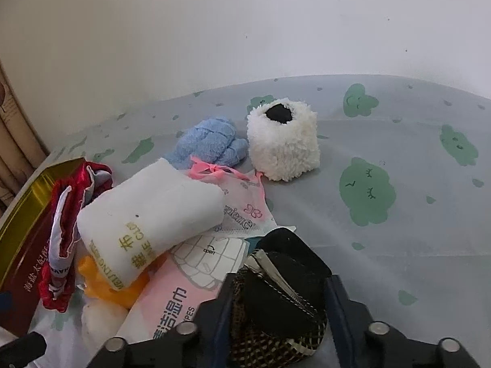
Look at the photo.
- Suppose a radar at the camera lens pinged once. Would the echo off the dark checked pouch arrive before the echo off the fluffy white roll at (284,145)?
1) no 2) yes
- 2
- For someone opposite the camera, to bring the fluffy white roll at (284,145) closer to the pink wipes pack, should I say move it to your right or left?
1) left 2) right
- 2
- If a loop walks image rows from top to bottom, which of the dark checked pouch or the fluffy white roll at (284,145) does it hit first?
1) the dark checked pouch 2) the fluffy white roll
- 2
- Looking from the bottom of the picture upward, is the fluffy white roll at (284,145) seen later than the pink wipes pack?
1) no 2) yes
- 2
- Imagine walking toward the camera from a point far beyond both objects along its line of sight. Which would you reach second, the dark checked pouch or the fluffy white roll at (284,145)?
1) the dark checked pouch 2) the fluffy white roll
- 1
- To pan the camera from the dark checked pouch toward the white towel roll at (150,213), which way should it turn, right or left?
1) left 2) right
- 1
